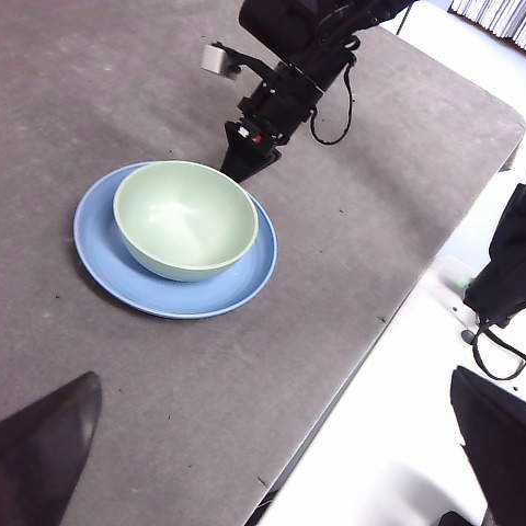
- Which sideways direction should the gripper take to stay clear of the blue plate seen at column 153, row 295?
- Right
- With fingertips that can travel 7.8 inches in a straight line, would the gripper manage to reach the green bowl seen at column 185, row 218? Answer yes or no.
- No
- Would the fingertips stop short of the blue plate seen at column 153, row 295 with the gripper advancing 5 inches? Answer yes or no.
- Yes
